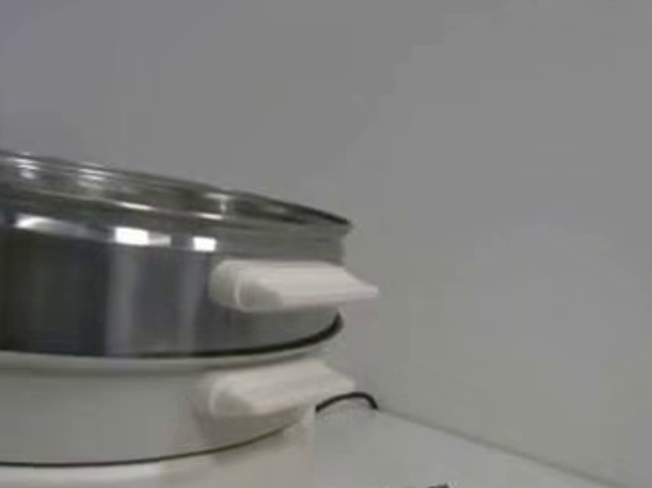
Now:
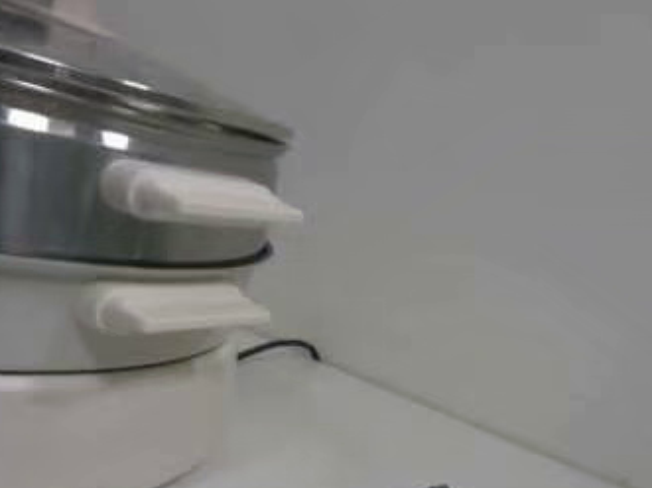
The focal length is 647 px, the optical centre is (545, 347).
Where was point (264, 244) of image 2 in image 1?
[335, 317]
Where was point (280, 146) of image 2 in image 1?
[345, 227]
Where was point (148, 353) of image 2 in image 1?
[253, 430]
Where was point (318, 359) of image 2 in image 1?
[376, 408]
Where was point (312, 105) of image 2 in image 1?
[353, 169]
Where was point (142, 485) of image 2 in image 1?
out of view
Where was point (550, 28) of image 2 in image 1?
[575, 78]
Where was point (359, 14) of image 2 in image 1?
[391, 81]
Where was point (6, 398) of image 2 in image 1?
[136, 485]
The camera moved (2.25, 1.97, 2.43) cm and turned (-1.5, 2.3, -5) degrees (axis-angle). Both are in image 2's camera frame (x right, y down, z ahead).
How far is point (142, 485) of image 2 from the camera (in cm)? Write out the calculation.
Match in image 1: out of view, so can't triangulate
Estimated depth ≈ 37.5 cm
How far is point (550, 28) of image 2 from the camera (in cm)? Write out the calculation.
Match in image 1: (575, 78)
Lens distortion: small
Without the rotation = (575, 78) rotated by (1.5, -2.3, 5) degrees = (574, 61)
Shift in y = 61 − 28 = 33 px
Pixels from centre = 61 − 347 = -286 px
Depth = (focal length × move down − pixels from centre × move ahead) / shift = (647 × 1.97 − (-286) × 2.43) / 33 = (1274.59 − (-694.98)) / 33 = 1969.57 / 33 = 59.7 cm
